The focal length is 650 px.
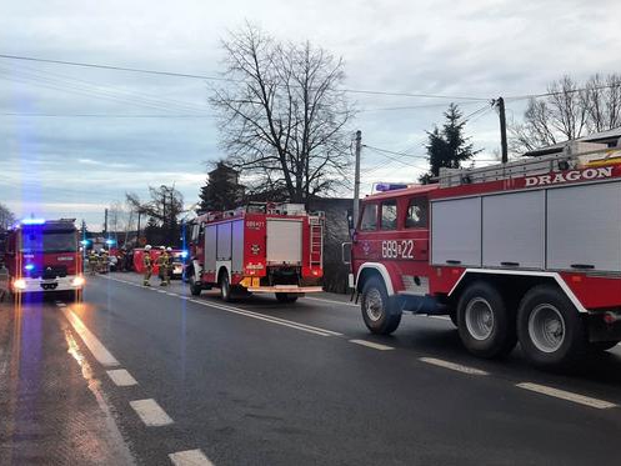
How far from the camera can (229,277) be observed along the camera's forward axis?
19.1m

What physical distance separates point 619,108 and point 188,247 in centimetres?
3733

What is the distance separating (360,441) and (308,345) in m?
4.99

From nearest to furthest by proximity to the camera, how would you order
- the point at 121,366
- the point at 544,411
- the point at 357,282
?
1. the point at 544,411
2. the point at 121,366
3. the point at 357,282

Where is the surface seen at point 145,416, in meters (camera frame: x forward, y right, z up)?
(5.98, -1.51, -1.68)

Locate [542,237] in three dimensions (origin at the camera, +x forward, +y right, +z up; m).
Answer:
(7.87, 2.78, -0.06)

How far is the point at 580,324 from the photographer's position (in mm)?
7404

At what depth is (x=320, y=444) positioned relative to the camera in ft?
16.9

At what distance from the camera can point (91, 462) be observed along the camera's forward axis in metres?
4.77

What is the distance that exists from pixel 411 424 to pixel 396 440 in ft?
1.66

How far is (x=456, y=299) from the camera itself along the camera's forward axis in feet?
32.0

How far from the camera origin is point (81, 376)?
7875 millimetres

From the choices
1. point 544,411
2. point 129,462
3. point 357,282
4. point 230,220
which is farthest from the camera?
point 230,220

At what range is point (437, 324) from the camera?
517 inches

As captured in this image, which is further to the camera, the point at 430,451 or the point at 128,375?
the point at 128,375

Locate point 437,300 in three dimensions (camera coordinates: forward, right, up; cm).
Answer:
(1001, 194, -103)

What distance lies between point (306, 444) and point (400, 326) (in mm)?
7670

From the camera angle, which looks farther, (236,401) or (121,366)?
(121,366)

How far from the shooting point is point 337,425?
567cm

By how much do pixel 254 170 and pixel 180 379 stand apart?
102ft

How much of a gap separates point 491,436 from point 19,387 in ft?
16.9

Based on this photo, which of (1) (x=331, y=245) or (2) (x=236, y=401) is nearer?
(2) (x=236, y=401)

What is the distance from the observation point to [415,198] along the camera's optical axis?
10.4m
